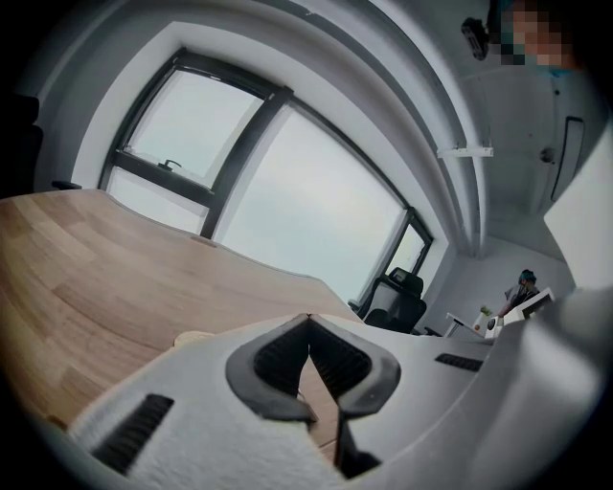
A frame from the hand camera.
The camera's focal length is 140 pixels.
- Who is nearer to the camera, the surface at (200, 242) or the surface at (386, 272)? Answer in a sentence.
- Looking at the surface at (200, 242) and the surface at (386, 272), the camera sits closer to the surface at (200, 242).
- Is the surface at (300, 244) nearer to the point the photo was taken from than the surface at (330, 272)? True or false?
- true
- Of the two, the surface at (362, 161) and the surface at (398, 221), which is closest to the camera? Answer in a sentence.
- From the camera's viewpoint, the closer of the surface at (362, 161) and the surface at (398, 221) is the surface at (362, 161).
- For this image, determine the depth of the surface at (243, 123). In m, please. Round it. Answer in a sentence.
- The camera depth at the surface at (243, 123) is 0.73 metres.
